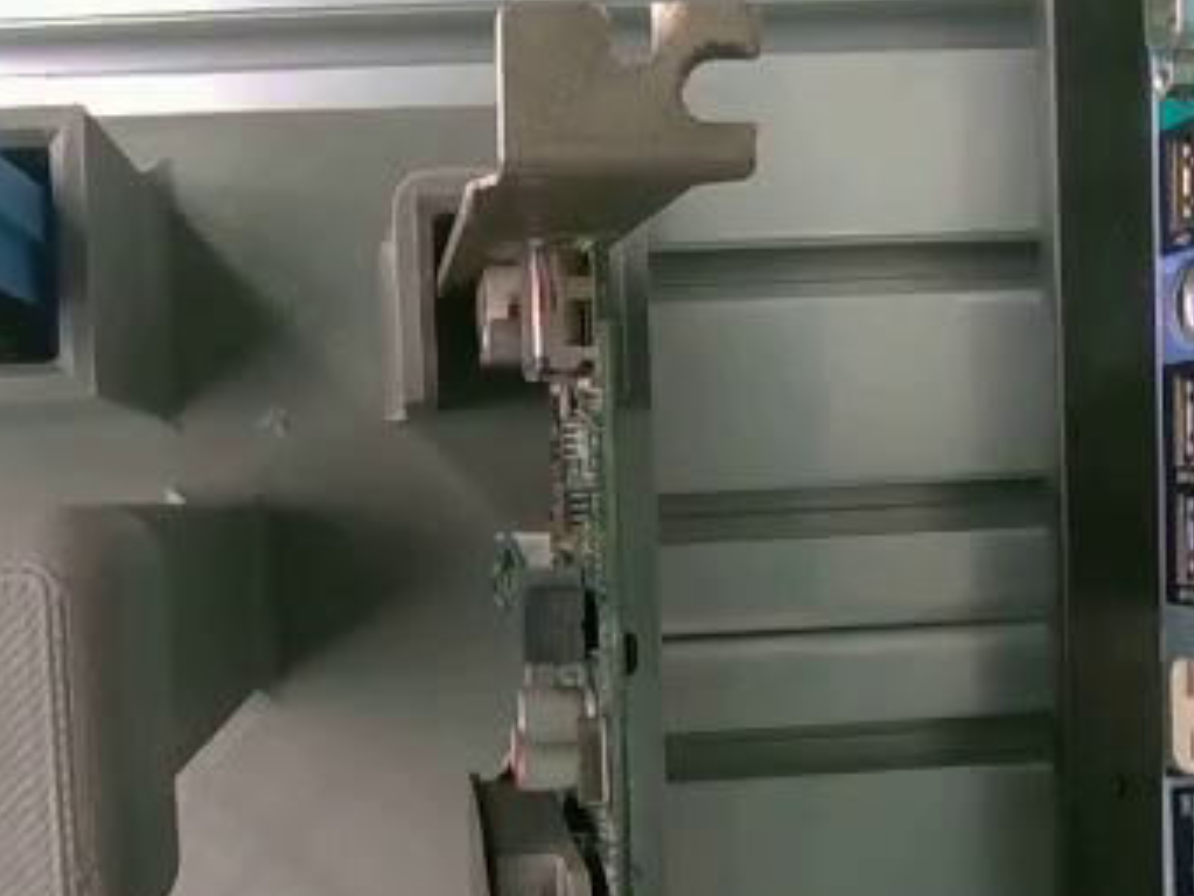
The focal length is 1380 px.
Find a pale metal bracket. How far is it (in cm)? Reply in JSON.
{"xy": [607, 103], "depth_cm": 9.9}
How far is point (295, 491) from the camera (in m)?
0.222
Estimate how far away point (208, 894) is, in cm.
22.4
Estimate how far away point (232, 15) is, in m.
0.222
